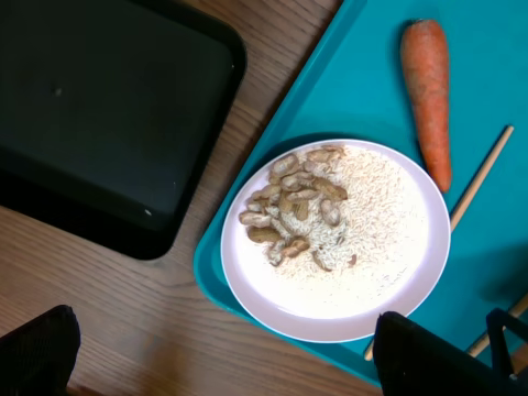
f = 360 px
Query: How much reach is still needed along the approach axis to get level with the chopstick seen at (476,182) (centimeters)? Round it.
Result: 19 cm.
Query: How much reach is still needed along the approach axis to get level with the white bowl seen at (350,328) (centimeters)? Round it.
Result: 17 cm.
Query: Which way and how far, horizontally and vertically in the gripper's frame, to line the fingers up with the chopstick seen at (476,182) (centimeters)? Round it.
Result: Right by 20 cm; down by 4 cm.
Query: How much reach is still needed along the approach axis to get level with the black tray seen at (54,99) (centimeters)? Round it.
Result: 22 cm.
